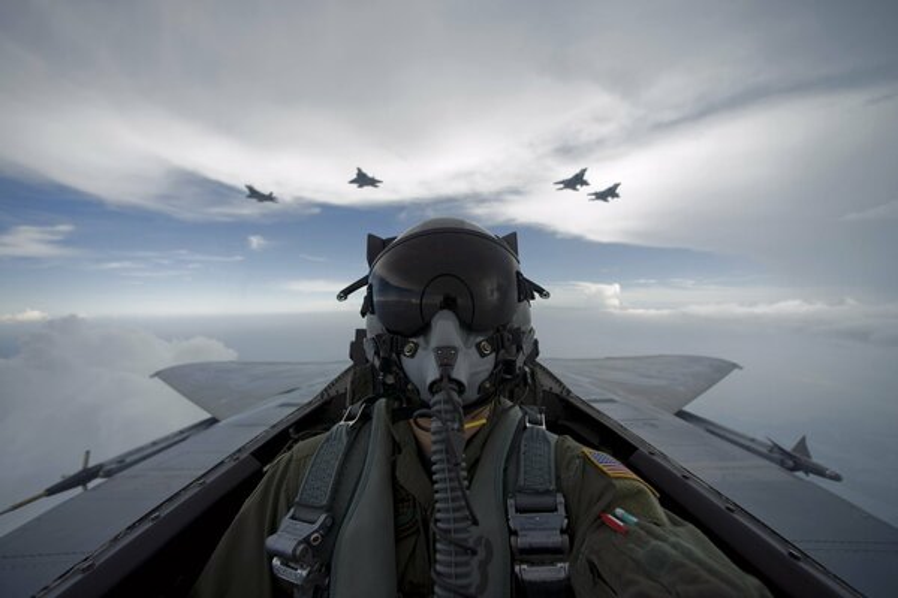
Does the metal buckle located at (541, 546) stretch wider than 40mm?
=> Yep.
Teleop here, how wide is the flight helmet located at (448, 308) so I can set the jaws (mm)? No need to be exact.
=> 283mm or so.
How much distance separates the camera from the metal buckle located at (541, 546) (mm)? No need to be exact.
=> It's roughly 487mm from the lens.
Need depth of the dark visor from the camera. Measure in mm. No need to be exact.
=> It's about 632mm away.
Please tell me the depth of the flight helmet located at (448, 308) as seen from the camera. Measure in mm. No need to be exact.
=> Its depth is about 626mm.
